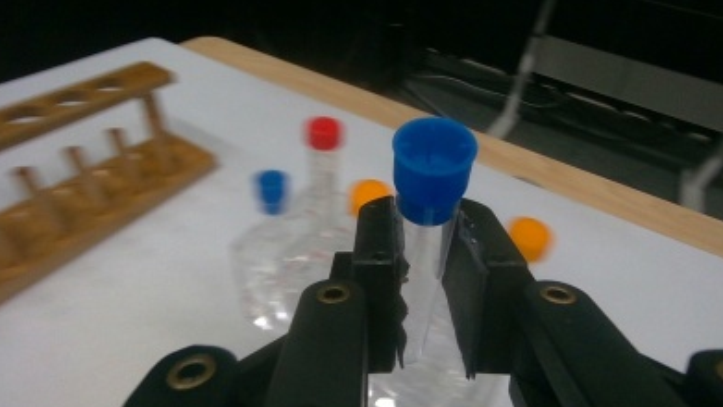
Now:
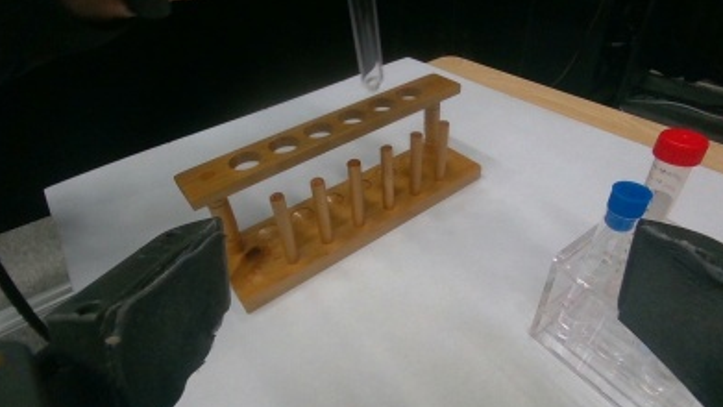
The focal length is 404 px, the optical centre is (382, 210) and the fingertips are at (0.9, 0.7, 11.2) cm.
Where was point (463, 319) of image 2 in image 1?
[180, 317]
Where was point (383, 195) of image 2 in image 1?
[88, 200]
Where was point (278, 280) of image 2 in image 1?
out of view
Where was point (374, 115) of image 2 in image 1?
[59, 111]
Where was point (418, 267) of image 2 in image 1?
[137, 272]
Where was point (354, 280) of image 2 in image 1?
[55, 301]
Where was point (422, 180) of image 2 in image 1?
[144, 177]
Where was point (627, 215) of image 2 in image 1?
[268, 201]
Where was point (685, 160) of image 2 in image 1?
[327, 145]
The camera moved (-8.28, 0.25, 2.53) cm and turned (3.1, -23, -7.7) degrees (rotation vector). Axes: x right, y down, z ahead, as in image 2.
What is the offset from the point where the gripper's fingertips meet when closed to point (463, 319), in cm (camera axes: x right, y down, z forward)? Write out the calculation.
In image 1: (180, 317)
Lens distortion: small
Without the rotation = (180, 317) rotated by (-3.1, 23, 7.7) degrees = (343, 313)
Shift in x = 343 - 463 = -120 px
Pixels from centre = 343 - 382 = -39 px
Depth = (focal length * move right - pixels from centre * move ahead) / shift = (404 * (-8.28) - (-39) * 2.53) / (-120) = (-3345.12 - (-98.67)) / (-120) = -3246.45 / (-120) = 27.1 cm
Right of the camera = (x - centre x) * depth / focal length = (463 - 382) * 27.1 / 404 = 5.4 cm
Down from the camera = (y - centre y) * depth / focal length = (319 - 210) * 27.1 / 404 = 7.3 cm
From the fingertips = (right, down, depth) - fingertips = (5.4, 7.3, 27.1) - (0.9, 0.7, 11.2) = (4.5, 6.6, 15.9) cm
Between the fingers? no
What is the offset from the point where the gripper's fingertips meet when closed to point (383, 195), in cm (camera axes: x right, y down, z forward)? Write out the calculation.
In image 1: (88, 200)
Lens distortion: small
Without the rotation = (88, 200) rotated by (-3.1, 23, 7.7) degrees = (290, 199)
Shift in x = 290 - 383 = -93 px
Pixels from centre = 290 - 382 = -92 px
Depth = (focal length * move right - pixels from centre * move ahead) / shift = (404 * (-8.28) - (-92) * 2.53) / (-93) = (-3345.12 - (-232.76)) / (-93) = -3112.36 / (-93) = 33.5 cm
Right of the camera = (x - centre x) * depth / focal length = (383 - 382) * 33.5 / 404 = 0.1 cm
Down from the camera = (y - centre y) * depth / focal length = (195 - 210) * 33.5 / 404 = -1.2 cm
From the fingertips = (right, down, depth) - fingertips = (0.1, -1.2, 33.5) - (0.9, 0.7, 11.2) = (-0.8, -1.9, 22.3) cm
Between the fingers? no
